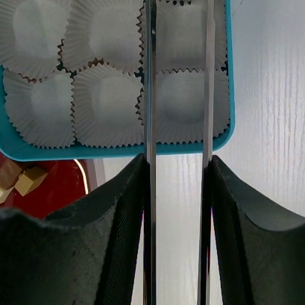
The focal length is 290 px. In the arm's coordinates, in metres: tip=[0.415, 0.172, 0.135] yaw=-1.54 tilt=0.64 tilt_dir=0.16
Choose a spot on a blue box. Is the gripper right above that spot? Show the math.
Blue box: at (92, 153)
Spot straight below the gripper: (192, 115)
Gap right in the image ≈ -0.075 m
Gap up in the image ≈ -0.023 m
Image right, in the arm's axes = (cos(yaw), sin(yaw)) = (cos(-1.54), sin(-1.54)) = (0.031, -1.000)
Image up, in the arm's axes = (-sin(yaw), cos(yaw)) = (1.000, 0.031)
Move = gap right × image right + gap up × image up = -0.075 × (0.031, -1.000) + (-0.023) × (1.000, 0.031) = (-0.025, 0.074) m
New position = tip + move = (0.415, 0.172) + (-0.025, 0.074) = (0.390, 0.246) m
Length of the move = √((-0.025)² + 0.074²) = 0.078 m
Lined up (within 0.02 m)? 0.078 ≥ 0.02, so no
